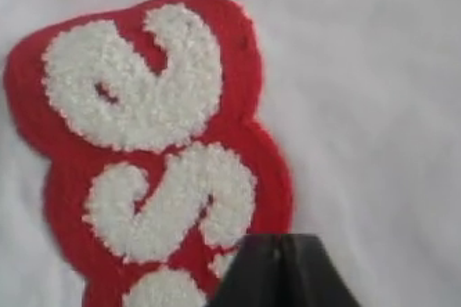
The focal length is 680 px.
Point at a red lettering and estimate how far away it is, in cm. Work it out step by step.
Position in the image: (150, 163)
Opposite edges: (49, 222), (279, 151)
Size in the image = sqrt((279 - 49)**2 + (222 - 151)**2) = 241 px
Physical size ~ 6.4 cm
Depth = focal length * physical size / size in the image = 680 * 6.4 / 241 = 18.1 cm
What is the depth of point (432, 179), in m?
0.203
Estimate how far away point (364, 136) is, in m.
0.198
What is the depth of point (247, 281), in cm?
9.7
